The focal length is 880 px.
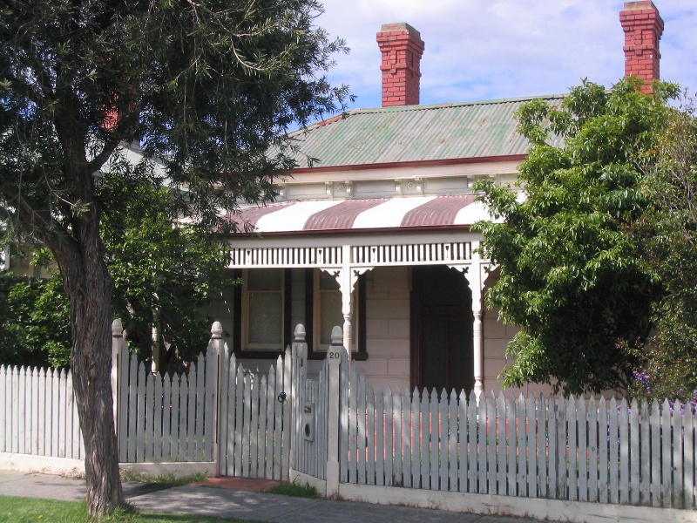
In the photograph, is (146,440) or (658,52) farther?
(658,52)

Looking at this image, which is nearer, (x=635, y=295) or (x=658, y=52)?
(x=635, y=295)

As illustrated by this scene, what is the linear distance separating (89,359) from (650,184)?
587cm

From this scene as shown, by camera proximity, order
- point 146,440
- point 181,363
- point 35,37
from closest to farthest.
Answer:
point 35,37 < point 146,440 < point 181,363

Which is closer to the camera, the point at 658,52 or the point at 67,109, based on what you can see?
the point at 67,109

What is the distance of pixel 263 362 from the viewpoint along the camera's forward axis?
16.0 m

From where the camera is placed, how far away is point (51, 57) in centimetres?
796

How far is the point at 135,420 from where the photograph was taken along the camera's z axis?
988 centimetres

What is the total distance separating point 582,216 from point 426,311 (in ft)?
18.6

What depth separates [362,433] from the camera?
8719mm

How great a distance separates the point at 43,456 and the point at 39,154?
4323 mm

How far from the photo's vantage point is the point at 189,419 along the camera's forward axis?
984 centimetres

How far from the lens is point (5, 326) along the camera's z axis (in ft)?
40.7

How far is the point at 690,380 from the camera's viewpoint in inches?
316

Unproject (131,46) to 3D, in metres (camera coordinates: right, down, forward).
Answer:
(-1.91, -1.89, 7.79)

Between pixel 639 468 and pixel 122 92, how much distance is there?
19.2 feet

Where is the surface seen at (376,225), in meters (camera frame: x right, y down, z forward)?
(0.43, -0.55, 13.43)

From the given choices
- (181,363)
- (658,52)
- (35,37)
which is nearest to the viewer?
(35,37)

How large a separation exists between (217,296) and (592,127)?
8145 mm

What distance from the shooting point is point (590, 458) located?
7762 millimetres

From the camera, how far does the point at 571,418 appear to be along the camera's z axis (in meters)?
7.84

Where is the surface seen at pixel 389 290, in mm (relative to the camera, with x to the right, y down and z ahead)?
(705, 508, 15383)

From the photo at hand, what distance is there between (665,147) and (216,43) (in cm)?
459
